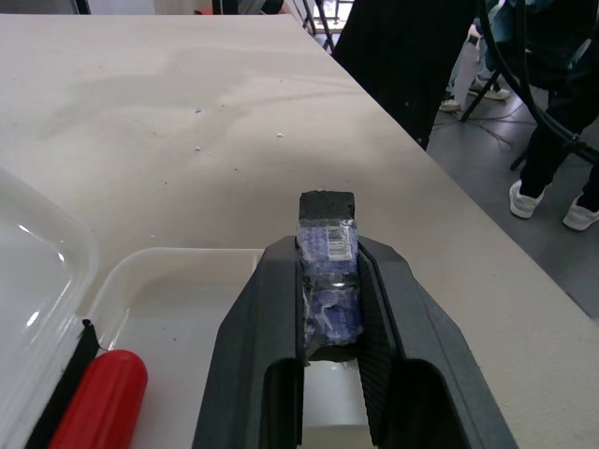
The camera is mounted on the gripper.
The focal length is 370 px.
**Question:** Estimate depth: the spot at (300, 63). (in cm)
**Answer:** 39.1

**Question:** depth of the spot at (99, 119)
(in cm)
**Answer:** 26.0

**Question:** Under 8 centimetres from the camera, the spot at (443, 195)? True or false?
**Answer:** False.

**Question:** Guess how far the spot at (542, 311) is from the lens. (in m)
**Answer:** 0.142

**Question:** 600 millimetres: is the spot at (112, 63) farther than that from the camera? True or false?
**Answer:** False.

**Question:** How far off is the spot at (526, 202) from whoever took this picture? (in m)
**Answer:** 1.389

